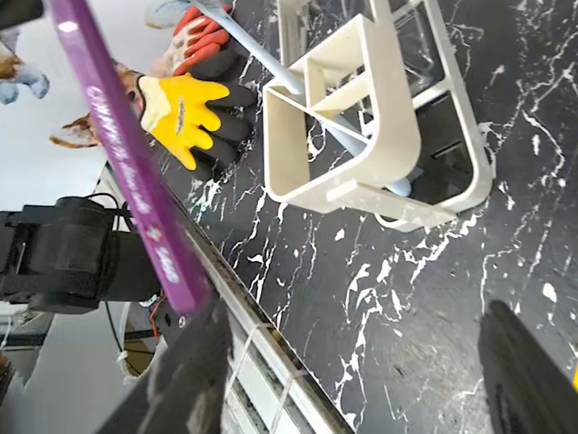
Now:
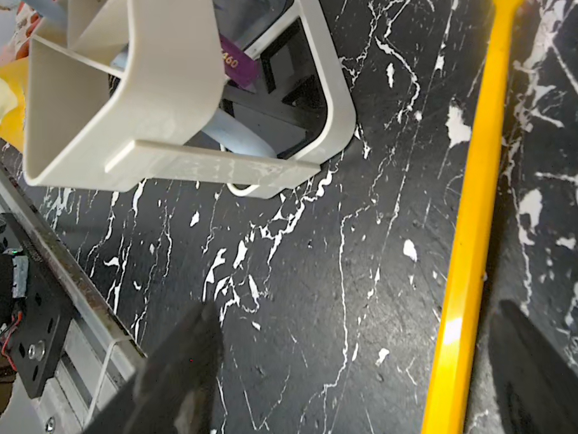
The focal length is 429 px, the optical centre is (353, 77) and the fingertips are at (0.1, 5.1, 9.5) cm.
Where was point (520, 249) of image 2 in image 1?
out of view
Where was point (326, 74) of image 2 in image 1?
[479, 137]
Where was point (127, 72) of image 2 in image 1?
[374, 140]
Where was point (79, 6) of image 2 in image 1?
[312, 76]
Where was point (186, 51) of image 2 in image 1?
[401, 125]
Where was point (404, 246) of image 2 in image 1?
[544, 288]
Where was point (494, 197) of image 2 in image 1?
out of view
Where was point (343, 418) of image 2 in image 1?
[479, 422]
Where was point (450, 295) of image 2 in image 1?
out of view
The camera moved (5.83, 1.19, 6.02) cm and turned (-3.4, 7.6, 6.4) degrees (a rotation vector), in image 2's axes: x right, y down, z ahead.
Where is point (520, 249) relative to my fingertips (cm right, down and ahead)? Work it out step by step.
Match in image 1: out of view, so can't triangulate
Estimated depth ≈ 15.7 cm
Right of the camera ≈ 6.1 cm
Down from the camera ≈ 5.9 cm
From the fingertips = (right, down, depth) − fingertips = (6.1, 5.9, 15.7) − (0.1, 5.1, 9.5) = (6.0, 0.8, 6.2) cm
Between the fingers? no
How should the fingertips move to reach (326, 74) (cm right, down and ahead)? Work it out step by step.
Match in image 1: (479, 137)
Lens distortion: small
Corrected for the turn = (479, 137) rotated by (3.4, -7.6, -6.4) degrees = (423, 99)
Shift in x = 423 − 326 = 97 px
Pixels from centre = 423 − 353 = 70 px
Depth = (focal length × move right − pixels from centre × move ahead) ÷ shift = (429 × 5.83 − 70 × 6.02) ÷ 97 = (2501.07 − 421.4) ÷ 97 = 2079.67 ÷ 97 = 21.4 cm
Right of the camera = (x − centre x) × depth ÷ focal length = (326 − 353) × 21.4 ÷ 429 = -1.3 cm
Down from the camera = (y − centre y) × depth ÷ focal length = (74 − 77) × 21.4 ÷ 429 = -0.1 cm
From the fingertips = (right, down, depth) − fingertips = (-1.3, -0.1, 21.4) − (0.1, 5.1, 9.5) = (-1.4, -5.2, 11.9) cm
Between the fingers? no
